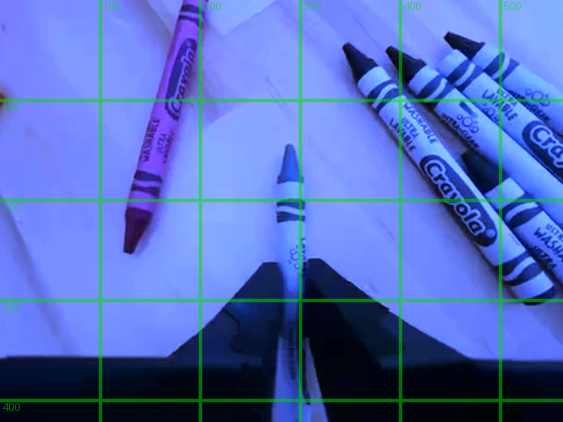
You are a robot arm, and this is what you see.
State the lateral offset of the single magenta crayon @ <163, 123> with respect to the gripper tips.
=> left 3.9 cm
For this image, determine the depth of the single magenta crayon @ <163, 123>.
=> 12.0 cm
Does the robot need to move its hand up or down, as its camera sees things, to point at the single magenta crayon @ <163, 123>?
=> up
